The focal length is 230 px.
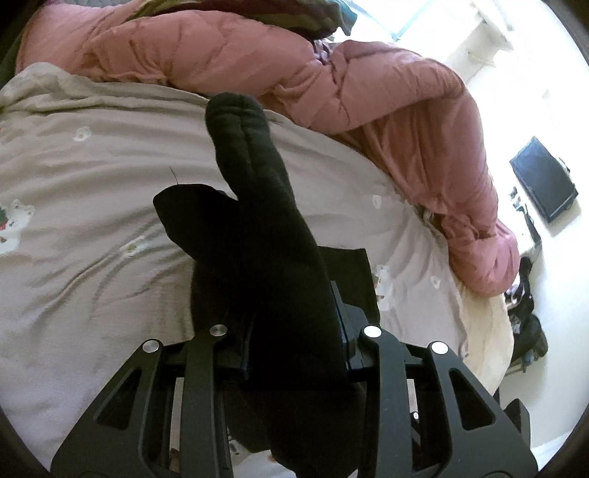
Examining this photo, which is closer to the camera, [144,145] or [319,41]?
[144,145]

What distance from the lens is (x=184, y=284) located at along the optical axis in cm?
21.7

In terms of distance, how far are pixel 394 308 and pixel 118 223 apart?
1.419 ft

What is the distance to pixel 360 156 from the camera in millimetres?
513

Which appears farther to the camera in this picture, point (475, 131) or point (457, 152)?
point (457, 152)

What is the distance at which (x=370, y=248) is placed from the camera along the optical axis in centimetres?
40.3

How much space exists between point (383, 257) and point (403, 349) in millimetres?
367

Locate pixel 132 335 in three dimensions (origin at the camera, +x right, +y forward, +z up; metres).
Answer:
(-0.154, 0.160, -0.096)

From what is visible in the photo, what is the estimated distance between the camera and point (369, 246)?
1.333ft

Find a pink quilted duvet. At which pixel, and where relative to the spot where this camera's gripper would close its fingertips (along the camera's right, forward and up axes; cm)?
(331, 74), offset (8.0, 26.2, 37.9)

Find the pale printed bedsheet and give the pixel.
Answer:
[92, 183]

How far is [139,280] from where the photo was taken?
7.56 inches

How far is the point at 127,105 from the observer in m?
0.272

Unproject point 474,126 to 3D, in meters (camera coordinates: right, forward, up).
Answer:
(0.389, 0.332, 0.234)

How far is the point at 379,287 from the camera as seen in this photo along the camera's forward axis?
0.368 metres

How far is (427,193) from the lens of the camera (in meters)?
0.547

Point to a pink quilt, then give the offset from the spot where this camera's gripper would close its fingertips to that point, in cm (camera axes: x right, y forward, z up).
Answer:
(368, 85), offset (15.5, 25.1, 34.8)

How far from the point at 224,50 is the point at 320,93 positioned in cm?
20.9

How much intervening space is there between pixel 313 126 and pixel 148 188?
349mm

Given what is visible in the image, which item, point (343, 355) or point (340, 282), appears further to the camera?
point (340, 282)
